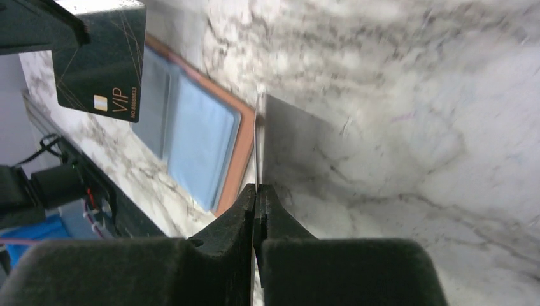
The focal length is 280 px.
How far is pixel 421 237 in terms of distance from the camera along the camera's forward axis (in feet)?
0.437

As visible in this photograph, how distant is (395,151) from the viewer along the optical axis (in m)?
0.129

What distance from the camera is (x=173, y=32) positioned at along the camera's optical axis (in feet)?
0.673

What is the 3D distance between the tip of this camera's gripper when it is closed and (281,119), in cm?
4.5

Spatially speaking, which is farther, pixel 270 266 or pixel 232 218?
pixel 232 218

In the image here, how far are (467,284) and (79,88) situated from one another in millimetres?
252

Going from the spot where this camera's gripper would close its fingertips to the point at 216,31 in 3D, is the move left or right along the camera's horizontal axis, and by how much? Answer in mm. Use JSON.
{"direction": "left", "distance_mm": 29}

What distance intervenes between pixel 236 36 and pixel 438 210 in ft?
0.476

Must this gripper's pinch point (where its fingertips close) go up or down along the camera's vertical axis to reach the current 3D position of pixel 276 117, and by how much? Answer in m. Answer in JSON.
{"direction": "up", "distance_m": 0.041}

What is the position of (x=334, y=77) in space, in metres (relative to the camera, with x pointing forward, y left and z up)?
(0.137, -0.031, 0.038)

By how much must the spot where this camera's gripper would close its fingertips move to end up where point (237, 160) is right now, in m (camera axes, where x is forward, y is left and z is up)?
(0.049, 0.018, 0.014)

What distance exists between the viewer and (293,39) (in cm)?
14.4

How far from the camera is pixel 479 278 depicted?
0.122 m

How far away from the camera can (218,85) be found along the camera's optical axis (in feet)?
0.629

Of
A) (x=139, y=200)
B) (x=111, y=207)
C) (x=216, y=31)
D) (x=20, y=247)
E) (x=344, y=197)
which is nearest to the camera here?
(x=344, y=197)

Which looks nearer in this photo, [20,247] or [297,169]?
[297,169]

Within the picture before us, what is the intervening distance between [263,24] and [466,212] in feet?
0.447

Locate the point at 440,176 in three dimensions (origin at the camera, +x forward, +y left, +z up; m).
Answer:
(0.120, -0.074, -0.009)

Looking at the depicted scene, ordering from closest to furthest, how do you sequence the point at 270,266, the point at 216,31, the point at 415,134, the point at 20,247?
the point at 270,266 → the point at 415,134 → the point at 216,31 → the point at 20,247

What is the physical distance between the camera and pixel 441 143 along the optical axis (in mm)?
116

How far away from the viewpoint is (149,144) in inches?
10.86

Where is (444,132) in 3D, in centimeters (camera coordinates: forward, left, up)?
(11.4, -7.2, 0.9)

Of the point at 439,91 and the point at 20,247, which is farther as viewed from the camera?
the point at 20,247

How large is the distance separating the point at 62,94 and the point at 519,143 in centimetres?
25.3

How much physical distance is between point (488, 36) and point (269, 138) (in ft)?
0.379

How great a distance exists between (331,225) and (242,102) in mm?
96

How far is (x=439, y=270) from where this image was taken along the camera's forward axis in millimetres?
133
